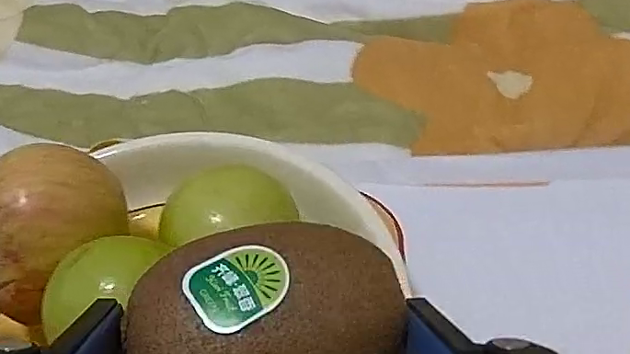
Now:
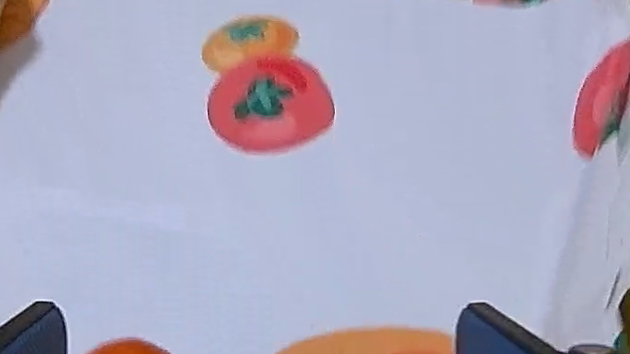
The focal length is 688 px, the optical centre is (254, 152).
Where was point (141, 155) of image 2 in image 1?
out of view
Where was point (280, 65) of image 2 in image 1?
out of view
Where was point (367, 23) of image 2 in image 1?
out of view
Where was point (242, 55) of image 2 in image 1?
out of view
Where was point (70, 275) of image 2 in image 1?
out of view
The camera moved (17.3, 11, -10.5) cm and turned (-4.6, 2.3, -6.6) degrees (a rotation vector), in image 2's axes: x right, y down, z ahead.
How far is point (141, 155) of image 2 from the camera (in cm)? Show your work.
In image 1: out of view, so can't triangulate
Depth ≈ 30.6 cm
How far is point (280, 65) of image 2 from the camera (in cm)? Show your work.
In image 1: out of view, so can't triangulate
Depth ≈ 33.7 cm
